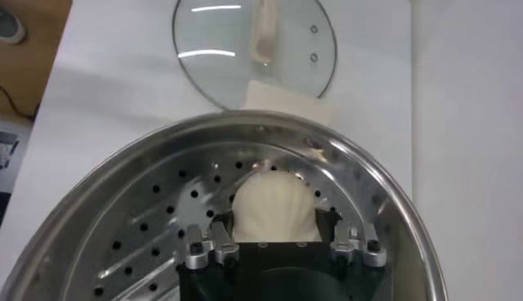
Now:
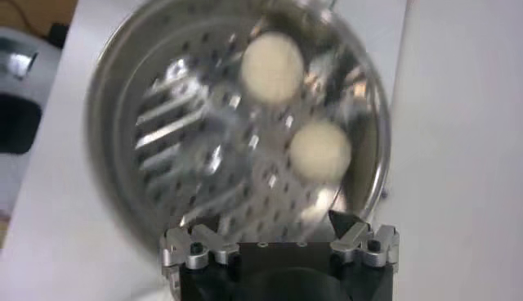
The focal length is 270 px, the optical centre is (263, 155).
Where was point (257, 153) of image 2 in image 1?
out of view
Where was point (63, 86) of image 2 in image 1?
[18, 221]
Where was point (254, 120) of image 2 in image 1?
hidden
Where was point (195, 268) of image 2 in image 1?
on the gripper
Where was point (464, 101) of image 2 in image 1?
[498, 170]
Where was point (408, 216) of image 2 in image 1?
out of view
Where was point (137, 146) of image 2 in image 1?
out of view
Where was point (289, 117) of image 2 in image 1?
hidden
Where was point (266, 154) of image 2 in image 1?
out of view
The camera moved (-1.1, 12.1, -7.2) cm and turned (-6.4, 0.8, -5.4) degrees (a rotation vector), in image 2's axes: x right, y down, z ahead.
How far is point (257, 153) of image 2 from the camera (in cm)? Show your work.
In image 1: out of view, so can't triangulate
Depth ≈ 32.7 cm
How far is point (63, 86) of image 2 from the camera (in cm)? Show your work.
In image 1: (18, 221)
Lens distortion: small
Corrected for the turn = (18, 221) rotated by (6.4, -0.8, 5.4) degrees = (11, 167)
Disparity in y = 167 - 86 = 81 px
Pixels from centre = 167 - 155 = 12 px
Depth = (focal length · move down - pixels from centre · move ahead) / disparity = (270 · 12.1 - 12 · (-7.2)) / 81 = (3267 - (-86.4)) / 81 = 3353.4 / 81 = 41.4 cm
